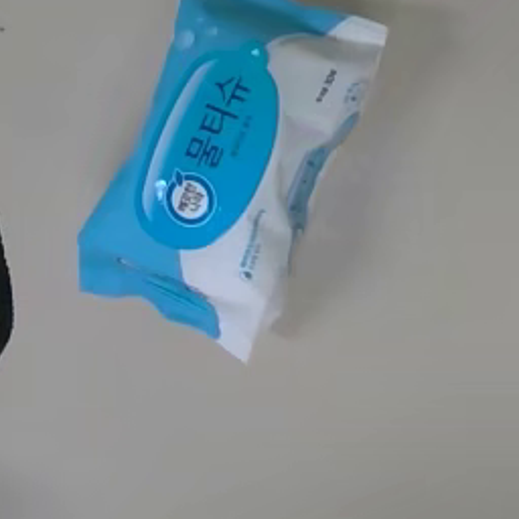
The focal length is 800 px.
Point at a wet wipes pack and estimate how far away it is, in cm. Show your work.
Pixel: (195, 230)
Endpoints: (162, 314), (294, 2)
Span in pixels = √((294 − 162)² + (314 − 2)²) = 339 px
True span ≈ 13.9 cm
Depth = focal length × true span / span in pixels = 800 × 13.9 / 339 = 32.8 cm
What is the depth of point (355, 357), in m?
0.34
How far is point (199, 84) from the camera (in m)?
0.31
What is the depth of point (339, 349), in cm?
34.4
